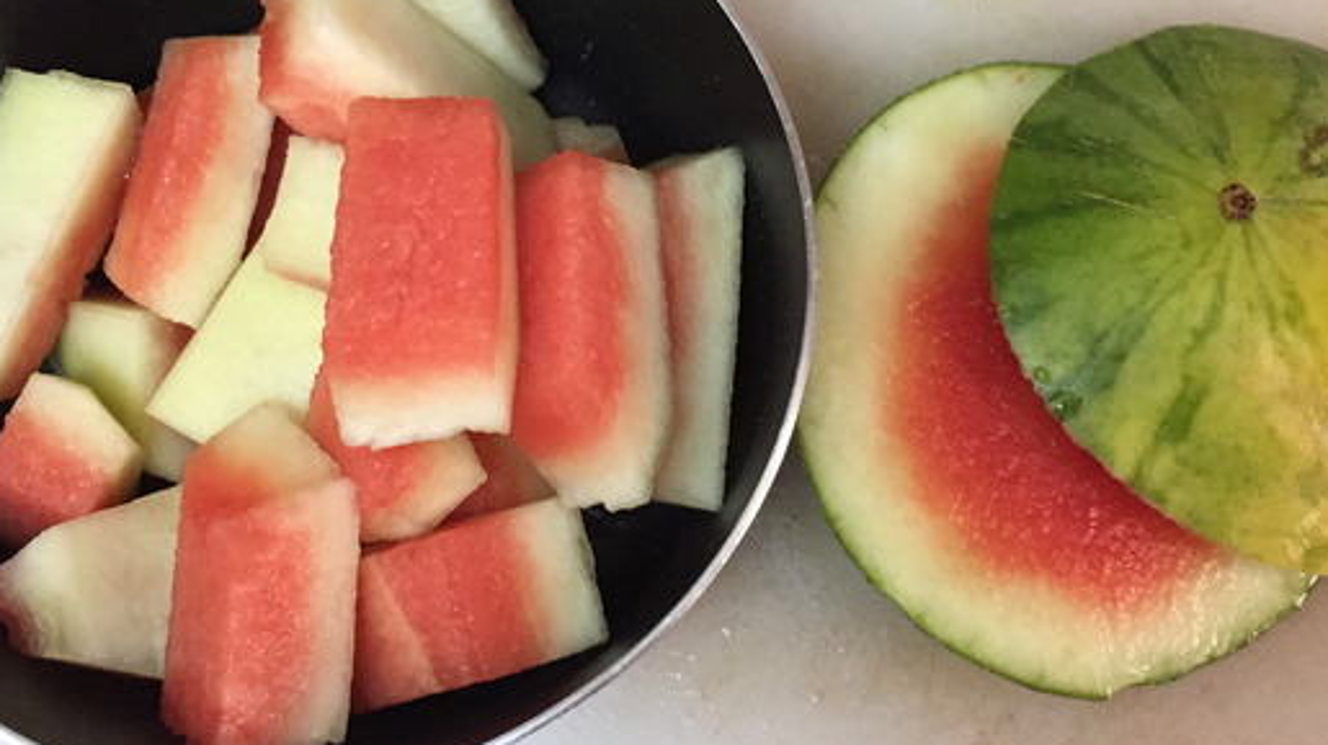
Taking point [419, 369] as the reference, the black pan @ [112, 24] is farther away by 7 centimetres.
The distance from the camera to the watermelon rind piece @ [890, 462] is 41 centimetres.
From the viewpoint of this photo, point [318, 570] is 38 centimetres away.
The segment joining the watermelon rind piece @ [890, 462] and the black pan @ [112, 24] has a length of 21 centimetres.
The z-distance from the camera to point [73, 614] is 39 centimetres.
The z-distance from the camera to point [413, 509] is 39 centimetres.
